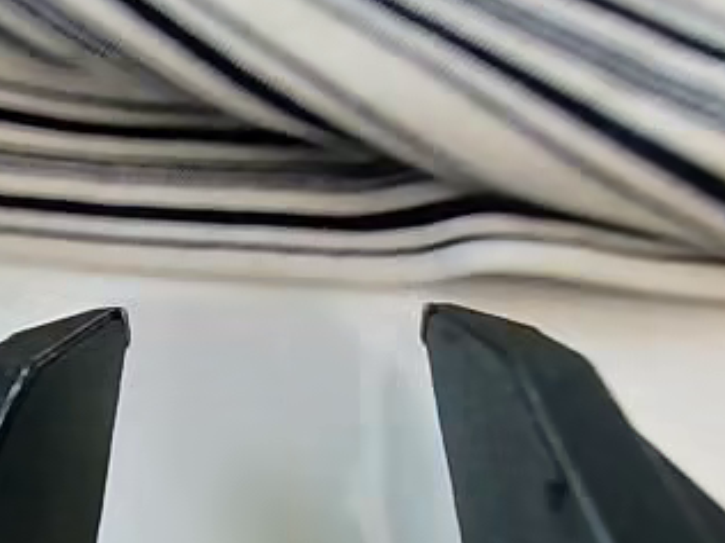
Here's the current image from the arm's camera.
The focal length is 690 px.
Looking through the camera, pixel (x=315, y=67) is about 0.123m away.
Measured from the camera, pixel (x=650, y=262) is 0.125m away.
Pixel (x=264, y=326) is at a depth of 0.127m.
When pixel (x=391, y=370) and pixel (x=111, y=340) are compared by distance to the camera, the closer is pixel (x=111, y=340).
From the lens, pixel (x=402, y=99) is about 0.123m away.
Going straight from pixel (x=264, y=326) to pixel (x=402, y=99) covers 0.047m.
